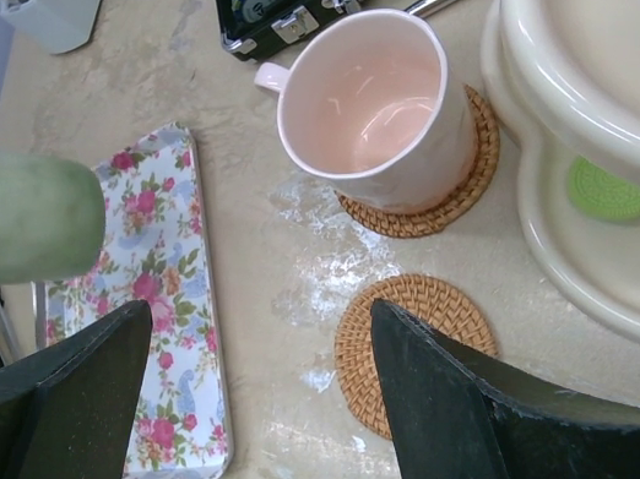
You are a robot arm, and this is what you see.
nearest to tool tip (the woven coaster at [439, 304] vs the green cup at [27, 210]) = woven coaster
